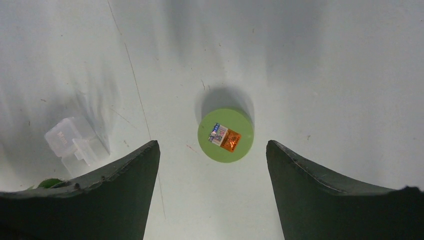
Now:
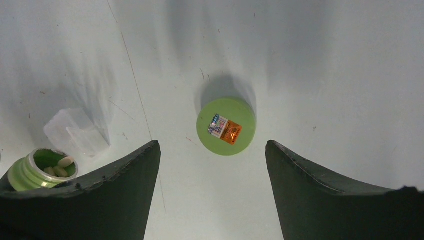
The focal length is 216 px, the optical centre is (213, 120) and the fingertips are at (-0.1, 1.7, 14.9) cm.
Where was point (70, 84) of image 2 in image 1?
[72, 92]
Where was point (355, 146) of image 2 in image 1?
[347, 154]
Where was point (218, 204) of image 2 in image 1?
[217, 210]
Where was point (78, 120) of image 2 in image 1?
[80, 128]
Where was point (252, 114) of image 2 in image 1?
[251, 123]
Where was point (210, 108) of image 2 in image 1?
[211, 117]
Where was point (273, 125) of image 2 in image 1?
[270, 133]
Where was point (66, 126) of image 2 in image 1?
[68, 134]
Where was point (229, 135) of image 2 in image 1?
[229, 143]
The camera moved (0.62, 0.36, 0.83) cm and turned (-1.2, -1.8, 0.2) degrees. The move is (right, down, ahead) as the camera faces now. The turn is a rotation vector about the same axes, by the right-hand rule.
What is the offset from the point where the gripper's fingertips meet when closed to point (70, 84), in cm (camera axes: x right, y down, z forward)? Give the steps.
In image 1: (72, 92)
Lens distortion: small
Without the rotation = (72, 92) rotated by (1.2, 1.8, -0.2) degrees = (81, 88)
Disparity in x = 81 - 70 = 11 px
Pixels from centre = 81 - 213 = -132 px
Depth = (focal length · move right - pixels from centre · move ahead) / disparity = (216 · 0.62 - (-132) · 0.83) / 11 = (133.92 - (-109.56)) / 11 = 243.48 / 11 = 22.1 cm
Right of the camera ≈ -14.8 cm
Down from the camera ≈ -3.8 cm
From the fingertips = (right, down, depth) - fingertips = (-14.8, -3.8, 22.1) - (-0.1, 1.7, 14.9) = (-14.7, -5.5, 7.2) cm
Would closing now pinch that exact spot? no
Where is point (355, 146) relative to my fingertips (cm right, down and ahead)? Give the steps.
In image 1: (347, 154)
Lens distortion: small
Without the rotation = (347, 154) rotated by (1.2, 1.8, -0.2) degrees = (356, 150)
Disparity in y = 150 - 146 = 4 px, too small to triangulate
Depth ≈ 17.2 cm
Right of the camera ≈ 11.5 cm
Down from the camera ≈ 2.1 cm
From the fingertips = (right, down, depth) - fingertips = (11.5, 2.1, 17.2) - (-0.1, 1.7, 14.9) = (11.6, 0.4, 2.3) cm
Would closing now pinch that exact spot? no
